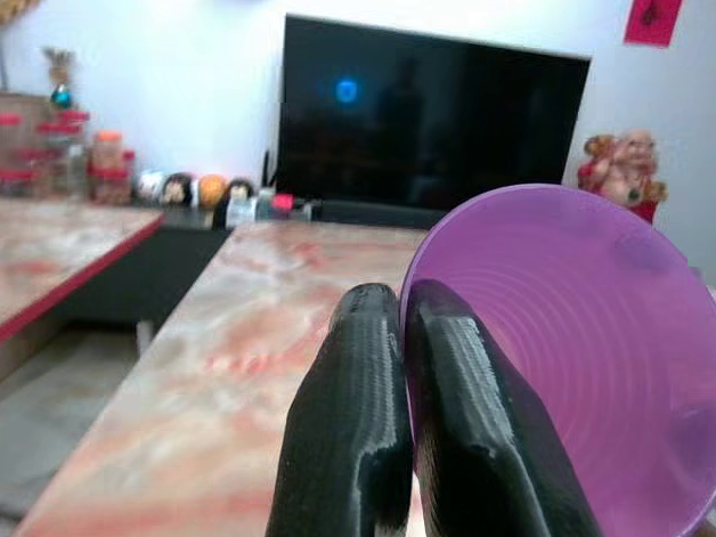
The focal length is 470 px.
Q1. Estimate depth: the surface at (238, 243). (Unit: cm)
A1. 75 centimetres

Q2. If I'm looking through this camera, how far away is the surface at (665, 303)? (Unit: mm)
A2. 108 millimetres

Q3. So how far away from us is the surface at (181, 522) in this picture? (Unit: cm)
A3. 24 centimetres

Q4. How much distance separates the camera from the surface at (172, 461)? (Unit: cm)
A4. 28 centimetres

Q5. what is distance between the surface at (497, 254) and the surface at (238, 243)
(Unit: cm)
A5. 67 centimetres

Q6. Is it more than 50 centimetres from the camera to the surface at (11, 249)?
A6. Yes

